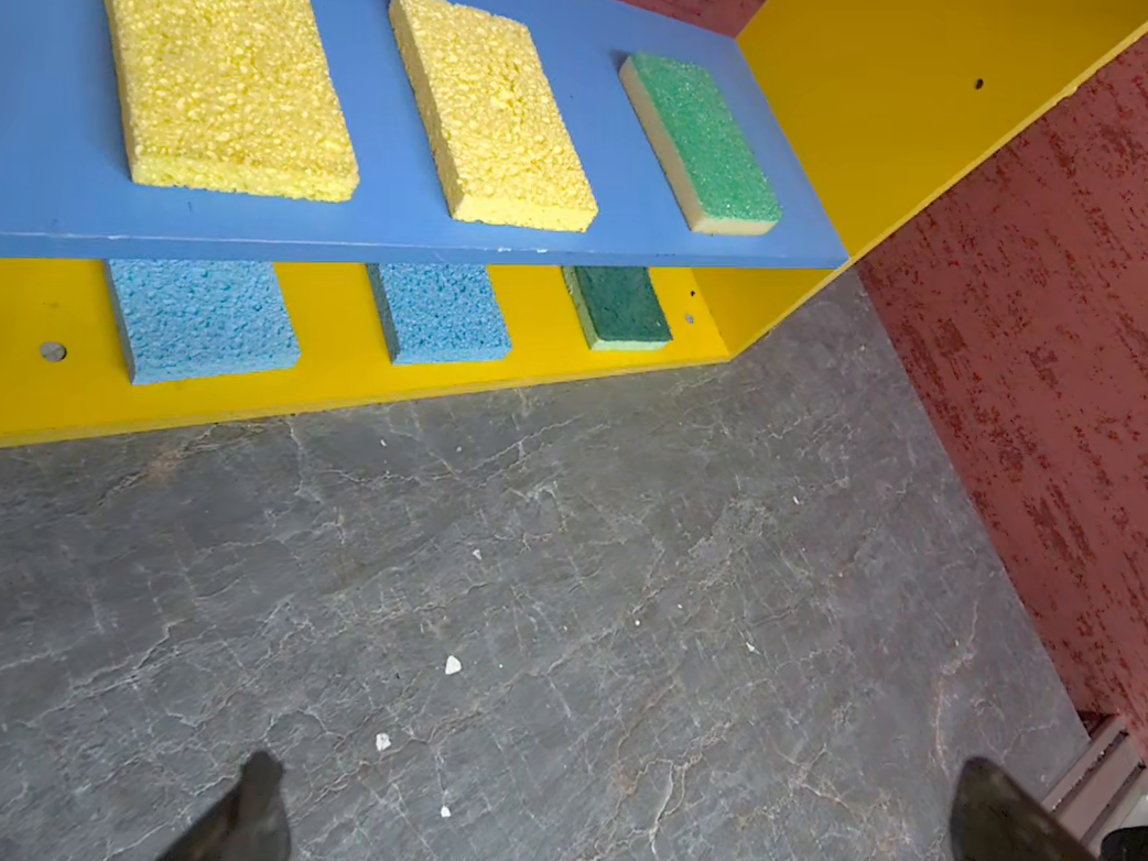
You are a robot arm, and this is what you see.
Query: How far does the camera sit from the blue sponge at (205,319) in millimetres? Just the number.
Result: 371
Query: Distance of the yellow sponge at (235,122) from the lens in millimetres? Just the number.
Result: 271
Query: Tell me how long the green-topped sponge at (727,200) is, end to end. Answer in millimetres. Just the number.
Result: 121
